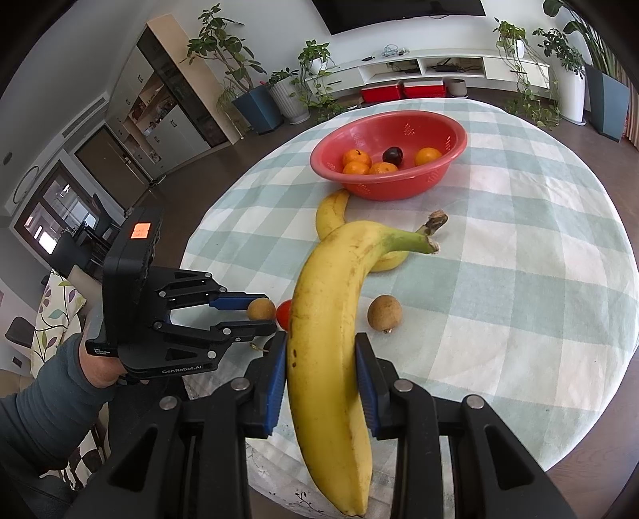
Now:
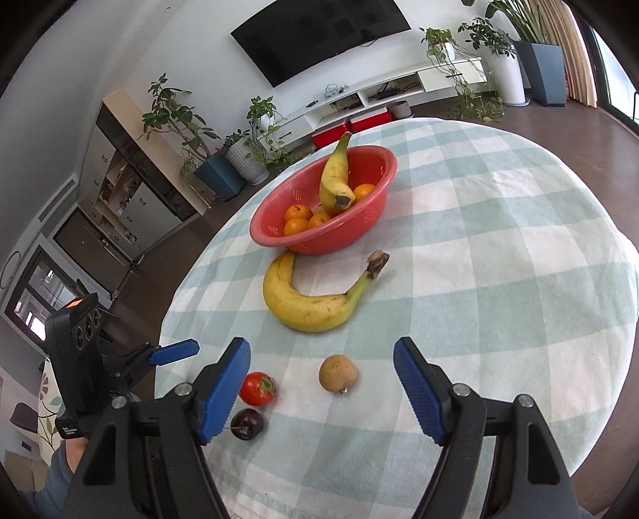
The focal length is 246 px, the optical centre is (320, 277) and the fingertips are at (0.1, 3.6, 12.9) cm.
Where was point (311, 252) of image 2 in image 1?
[368, 196]
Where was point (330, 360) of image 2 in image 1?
[383, 298]
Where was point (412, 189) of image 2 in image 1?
[471, 166]
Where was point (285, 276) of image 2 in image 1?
[340, 212]
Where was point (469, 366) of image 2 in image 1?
[499, 335]
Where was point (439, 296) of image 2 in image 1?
[483, 267]
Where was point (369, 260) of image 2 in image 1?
[431, 217]
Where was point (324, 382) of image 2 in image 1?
[373, 319]
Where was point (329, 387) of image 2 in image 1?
[375, 325]
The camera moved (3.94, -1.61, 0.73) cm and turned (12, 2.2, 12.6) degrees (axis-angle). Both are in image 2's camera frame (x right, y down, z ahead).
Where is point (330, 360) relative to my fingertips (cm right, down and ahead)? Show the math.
Same point in image 1: (383, 298)
Lens distortion: small
Without the rotation = (383, 298) rotated by (-12, -2.2, -12.6) degrees = (384, 337)
Disparity in x = 384 − 330 = 54 px
Pixels from centre = 384 − 320 = 64 px
Depth = (focal length × move right − pixels from centre × move ahead) / disparity = (246 × 3.94 − 64 × 0.73) / 54 = (969.24 − 46.72) / 54 = 922.52 / 54 = 17.1 cm
Right of the camera ≈ 0.7 cm
Down from the camera ≈ 6.0 cm
Offset = (right, down, depth) − fingertips = (0.7, 6.0, 17.1) − (0.1, 3.6, 12.9) = (0.6, 2.4, 4.2) cm
Between the fingers? no
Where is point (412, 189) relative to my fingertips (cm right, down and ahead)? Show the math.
Same point in image 1: (471, 166)
Lens distortion: too large to triangulate
Estimated depth ≈ 27.8 cm
Right of the camera ≈ 11.6 cm
Down from the camera ≈ -11.0 cm
Offset = (right, down, depth) − fingertips = (11.6, -11.0, 27.8) − (0.1, 3.6, 12.9) = (11.5, -14.6, 14.9) cm
Between the fingers? no
